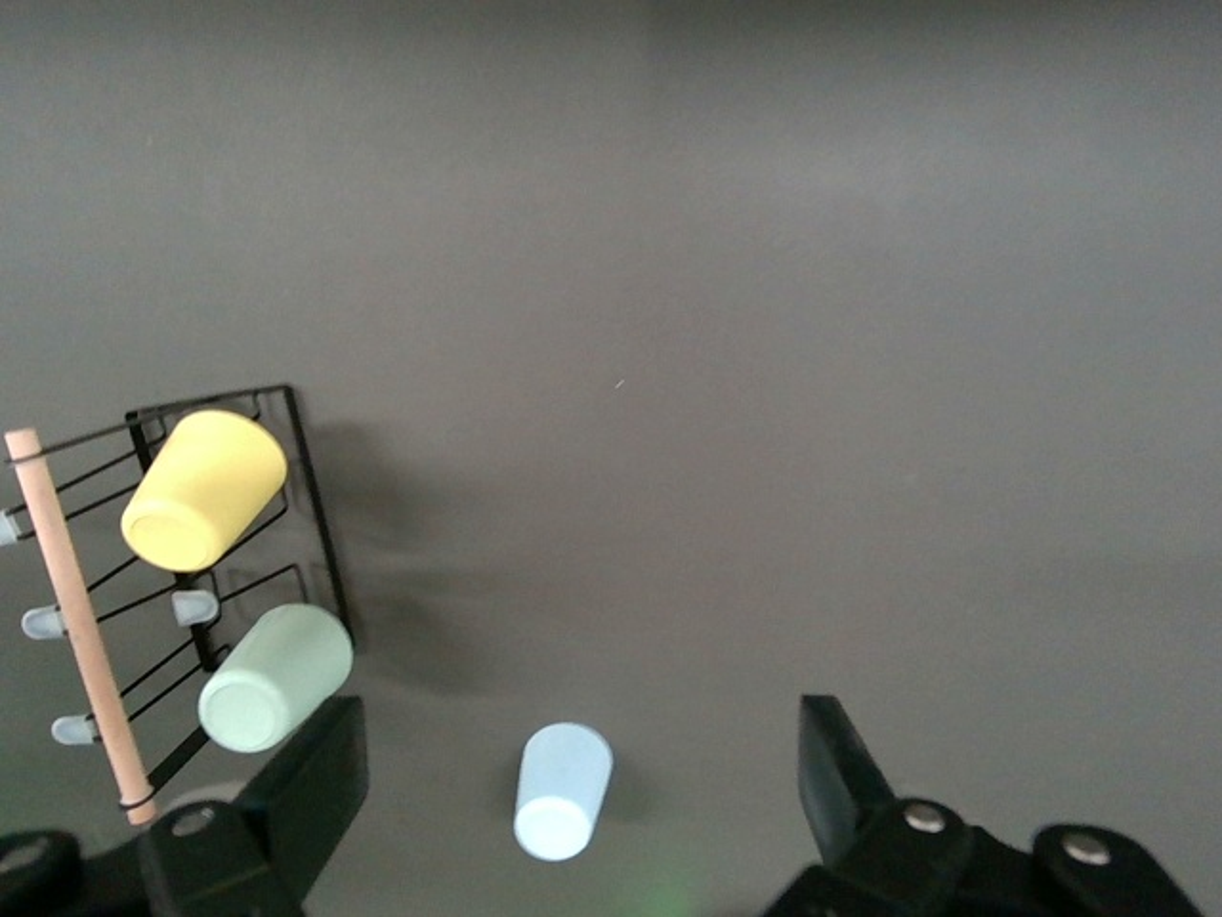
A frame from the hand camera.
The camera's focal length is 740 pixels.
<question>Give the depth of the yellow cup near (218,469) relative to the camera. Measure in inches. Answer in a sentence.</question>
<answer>The distance between the lens and the yellow cup near (218,469) is 18 inches.</answer>
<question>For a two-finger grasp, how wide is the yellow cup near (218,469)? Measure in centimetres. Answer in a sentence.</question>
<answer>The span of the yellow cup near (218,469) from edge to edge is 7 centimetres.</answer>
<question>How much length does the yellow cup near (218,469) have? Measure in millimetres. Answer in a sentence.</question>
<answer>The span of the yellow cup near (218,469) along its longest direction is 106 millimetres.</answer>
